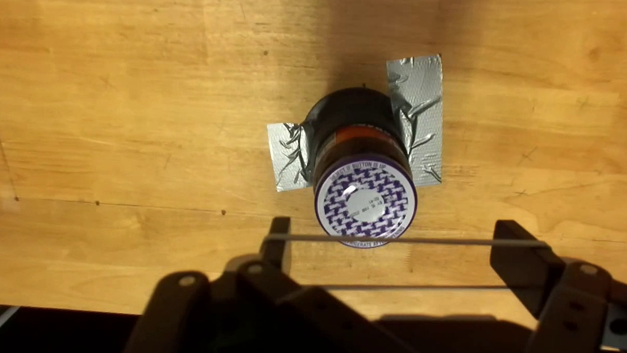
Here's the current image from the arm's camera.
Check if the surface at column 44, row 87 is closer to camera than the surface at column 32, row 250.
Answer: Yes
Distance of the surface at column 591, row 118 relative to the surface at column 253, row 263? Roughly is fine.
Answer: About 362 millimetres apart.
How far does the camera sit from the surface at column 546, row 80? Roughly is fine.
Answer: It's about 331 millimetres away.
